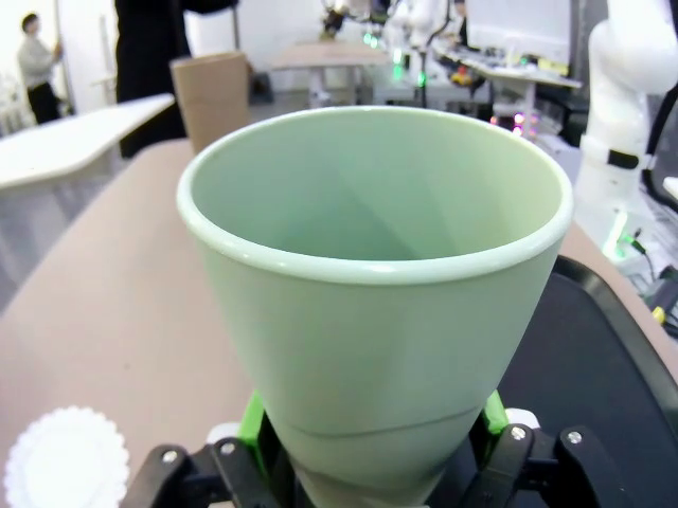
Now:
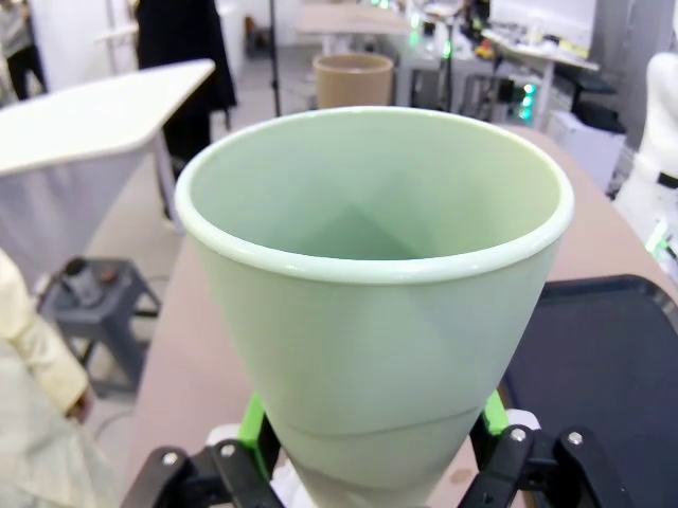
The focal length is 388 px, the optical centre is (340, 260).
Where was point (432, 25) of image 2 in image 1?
[409, 56]
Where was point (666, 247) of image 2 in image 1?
[633, 242]
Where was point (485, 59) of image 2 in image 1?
[462, 85]
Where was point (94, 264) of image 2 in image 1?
hidden
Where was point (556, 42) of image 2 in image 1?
[535, 63]
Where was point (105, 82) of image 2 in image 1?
[79, 116]
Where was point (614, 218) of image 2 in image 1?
hidden
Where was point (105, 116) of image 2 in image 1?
[64, 145]
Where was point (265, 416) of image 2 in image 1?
on the gripper
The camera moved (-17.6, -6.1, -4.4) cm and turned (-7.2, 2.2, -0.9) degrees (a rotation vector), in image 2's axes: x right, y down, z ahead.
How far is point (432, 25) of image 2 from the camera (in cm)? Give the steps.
Match in image 1: (409, 56)
Lens distortion: too large to triangulate
Estimated depth ≈ 183.4 cm
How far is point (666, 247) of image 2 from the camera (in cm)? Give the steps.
Match in image 1: (633, 242)
Lens distortion: too large to triangulate
Estimated depth ≈ 56.8 cm
